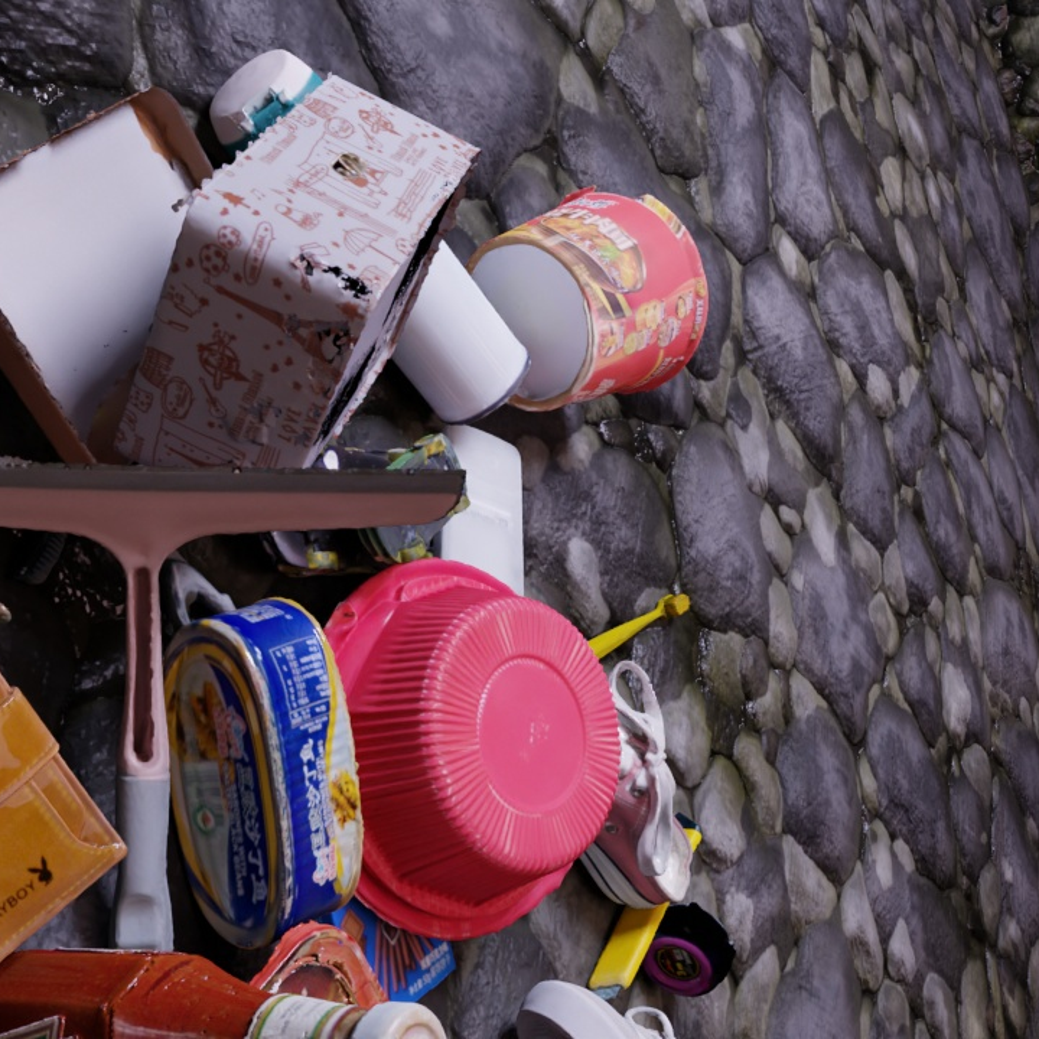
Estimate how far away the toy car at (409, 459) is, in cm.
66.8
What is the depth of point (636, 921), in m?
0.855
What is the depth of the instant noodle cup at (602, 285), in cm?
83.5
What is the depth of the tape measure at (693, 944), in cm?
86.8
